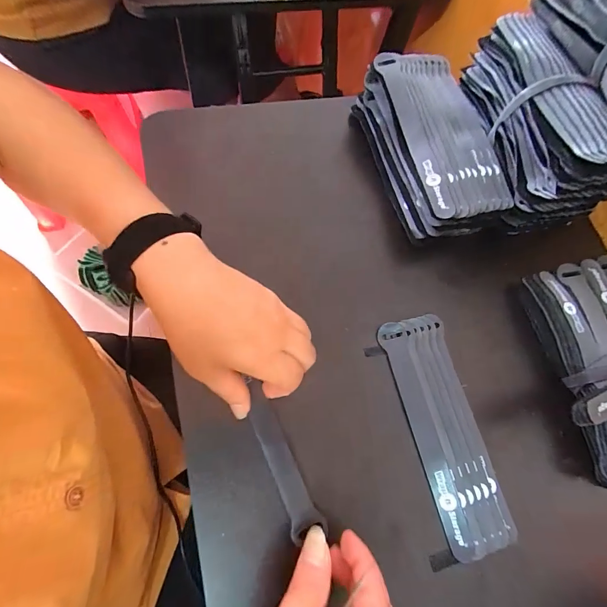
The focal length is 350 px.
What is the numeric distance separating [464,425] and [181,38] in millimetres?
639

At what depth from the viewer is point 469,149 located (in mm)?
351

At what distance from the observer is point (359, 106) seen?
0.418 metres

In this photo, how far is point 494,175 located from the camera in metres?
0.350

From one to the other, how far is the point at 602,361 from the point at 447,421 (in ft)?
0.496

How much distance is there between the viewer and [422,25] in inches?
23.17

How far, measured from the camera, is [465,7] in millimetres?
609

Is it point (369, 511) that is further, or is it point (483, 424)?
point (483, 424)

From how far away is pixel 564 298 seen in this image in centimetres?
33.7

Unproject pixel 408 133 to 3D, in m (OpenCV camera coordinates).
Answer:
(0.110, -0.178, 0.364)

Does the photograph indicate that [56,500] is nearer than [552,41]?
Yes

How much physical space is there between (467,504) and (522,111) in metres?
0.368

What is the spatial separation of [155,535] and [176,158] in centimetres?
37.8

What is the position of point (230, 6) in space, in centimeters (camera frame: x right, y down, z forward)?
(-9.7, -39.3, 46.0)

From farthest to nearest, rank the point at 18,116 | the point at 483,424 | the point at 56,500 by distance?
the point at 483,424 > the point at 18,116 > the point at 56,500

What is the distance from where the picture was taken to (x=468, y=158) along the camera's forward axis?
0.349m

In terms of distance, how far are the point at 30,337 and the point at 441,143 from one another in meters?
0.389

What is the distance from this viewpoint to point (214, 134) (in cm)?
39.0

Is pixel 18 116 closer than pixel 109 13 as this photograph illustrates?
Yes

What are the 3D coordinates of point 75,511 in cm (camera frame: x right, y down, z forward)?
(-14.3, 13.0, 21.7)

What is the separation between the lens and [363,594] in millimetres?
211

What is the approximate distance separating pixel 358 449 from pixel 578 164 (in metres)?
0.309

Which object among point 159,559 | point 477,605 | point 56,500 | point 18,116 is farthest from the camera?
point 159,559
